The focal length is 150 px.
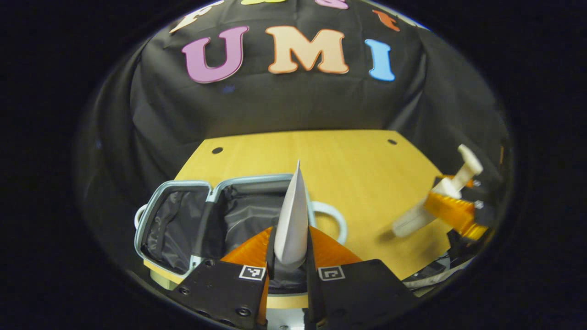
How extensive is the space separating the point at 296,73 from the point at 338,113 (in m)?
0.289

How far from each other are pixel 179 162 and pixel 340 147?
865 millimetres

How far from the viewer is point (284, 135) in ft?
2.117

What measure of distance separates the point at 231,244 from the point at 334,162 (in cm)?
41.8

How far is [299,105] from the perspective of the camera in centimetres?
57.1

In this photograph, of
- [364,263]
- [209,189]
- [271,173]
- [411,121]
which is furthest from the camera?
[411,121]

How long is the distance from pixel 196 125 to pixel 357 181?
2.381ft

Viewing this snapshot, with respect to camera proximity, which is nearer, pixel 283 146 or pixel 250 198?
pixel 250 198

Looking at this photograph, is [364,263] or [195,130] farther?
[195,130]

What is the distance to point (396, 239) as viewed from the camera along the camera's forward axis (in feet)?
0.823

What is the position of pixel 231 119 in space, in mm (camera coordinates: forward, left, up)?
(575, 271, 243)

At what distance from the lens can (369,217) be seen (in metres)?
0.314

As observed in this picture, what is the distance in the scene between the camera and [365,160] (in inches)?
19.52

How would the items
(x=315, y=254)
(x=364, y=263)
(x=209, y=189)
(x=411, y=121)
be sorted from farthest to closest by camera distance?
(x=411, y=121) → (x=209, y=189) → (x=315, y=254) → (x=364, y=263)

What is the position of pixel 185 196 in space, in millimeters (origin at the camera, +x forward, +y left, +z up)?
(332, 312, -93)

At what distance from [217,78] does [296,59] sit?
32.2cm

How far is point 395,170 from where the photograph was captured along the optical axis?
442 mm

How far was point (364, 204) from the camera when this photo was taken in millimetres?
346

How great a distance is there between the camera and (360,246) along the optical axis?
0.842 ft

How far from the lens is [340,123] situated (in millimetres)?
665

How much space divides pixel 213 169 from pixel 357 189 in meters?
0.480

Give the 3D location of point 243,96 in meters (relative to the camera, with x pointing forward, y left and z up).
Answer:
(0.507, 0.201, 0.329)

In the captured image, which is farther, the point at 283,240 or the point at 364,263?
the point at 283,240
